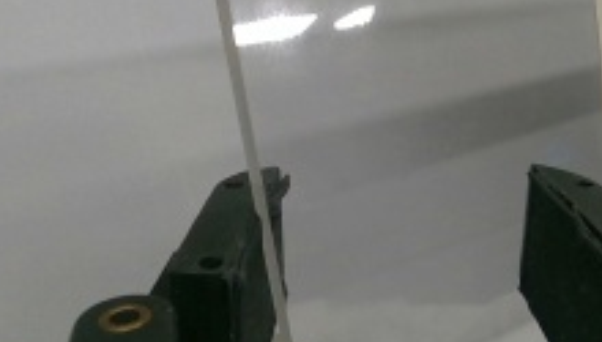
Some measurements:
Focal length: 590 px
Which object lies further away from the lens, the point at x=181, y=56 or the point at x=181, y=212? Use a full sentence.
Of the point at x=181, y=56 and the point at x=181, y=212, the camera is farther from the point at x=181, y=56.
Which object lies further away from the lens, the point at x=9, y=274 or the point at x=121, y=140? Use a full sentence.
Of the point at x=9, y=274 and the point at x=121, y=140, the camera is farther from the point at x=121, y=140.
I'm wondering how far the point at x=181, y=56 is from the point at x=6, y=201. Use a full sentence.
The 3D distance between the point at x=6, y=201 and the point at x=181, y=56 comes to 0.078 metres.
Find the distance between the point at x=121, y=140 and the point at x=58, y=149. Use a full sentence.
The estimated distance from the point at x=58, y=149 to the point at x=121, y=140 is 0.017 metres.
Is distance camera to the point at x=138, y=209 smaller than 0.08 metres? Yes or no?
no
